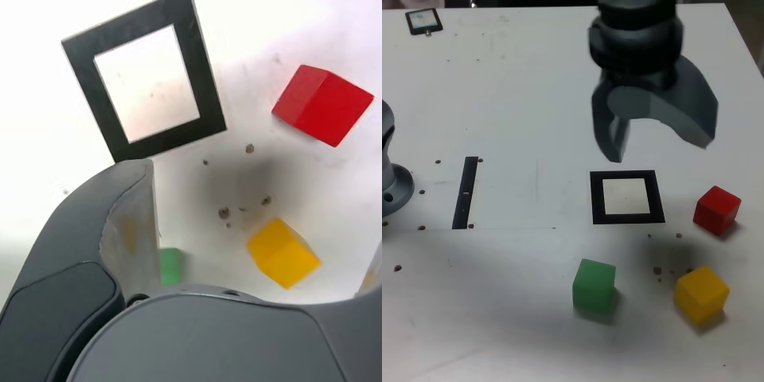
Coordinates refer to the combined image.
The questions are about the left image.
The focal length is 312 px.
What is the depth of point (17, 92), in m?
0.24
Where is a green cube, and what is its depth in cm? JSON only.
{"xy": [171, 265], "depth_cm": 29.4}
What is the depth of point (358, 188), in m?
0.28
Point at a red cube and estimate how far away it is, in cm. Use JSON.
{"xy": [322, 102], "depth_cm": 20.5}
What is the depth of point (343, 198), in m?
0.29
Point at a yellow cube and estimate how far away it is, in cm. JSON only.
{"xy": [284, 251], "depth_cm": 26.8}
